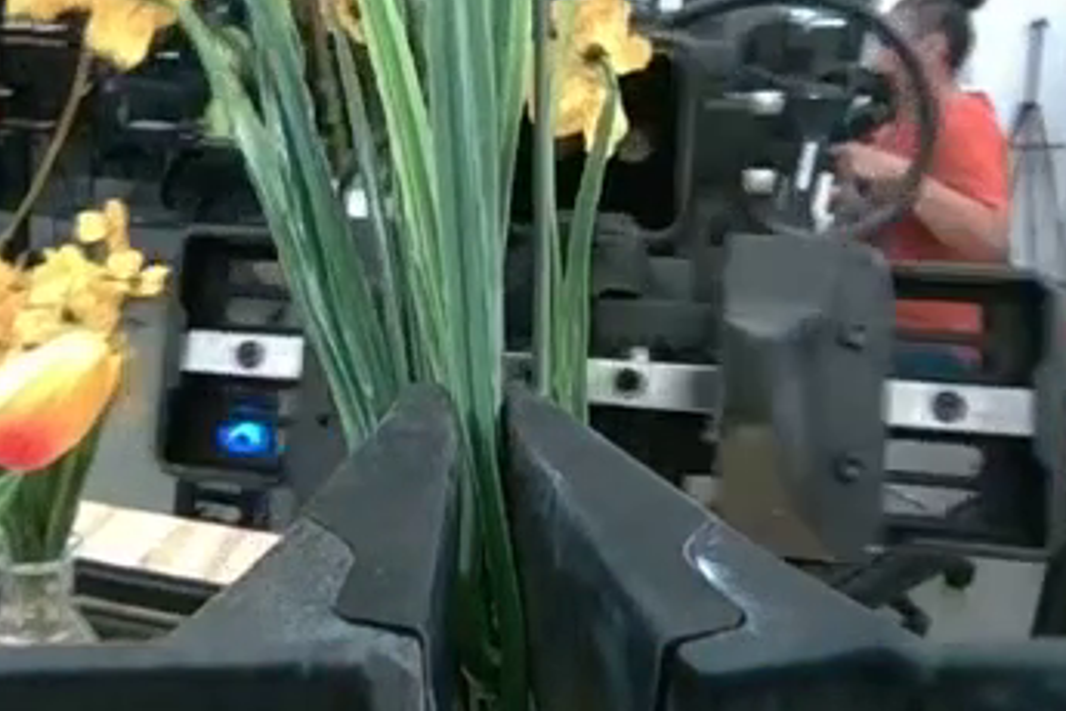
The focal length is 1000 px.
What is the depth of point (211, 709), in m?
0.035
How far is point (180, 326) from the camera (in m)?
0.234
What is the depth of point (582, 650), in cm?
7.3
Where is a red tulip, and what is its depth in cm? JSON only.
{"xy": [38, 400], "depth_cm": 28.9}
